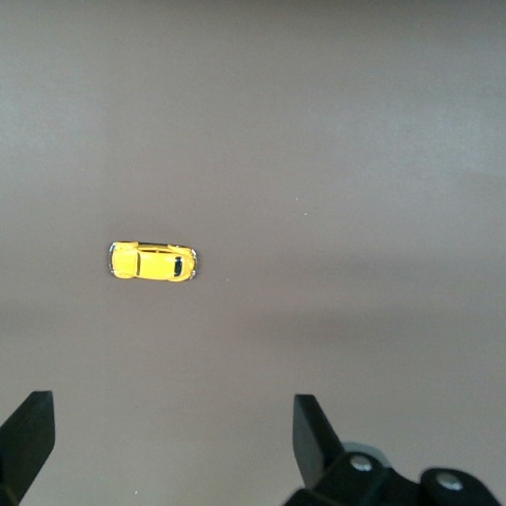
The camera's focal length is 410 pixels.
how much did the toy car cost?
i can't tell the toy car's price from a photo.

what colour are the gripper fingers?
black

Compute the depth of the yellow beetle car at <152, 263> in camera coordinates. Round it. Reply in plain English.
About 51 cm from the camera.

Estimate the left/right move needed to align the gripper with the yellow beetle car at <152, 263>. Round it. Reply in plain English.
Estimate: 5 cm to the left.

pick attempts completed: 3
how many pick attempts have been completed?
3 pick attempts

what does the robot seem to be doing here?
it looks like the gripper may be getting ready to pick up the toy car, though it isn't holding it yet.

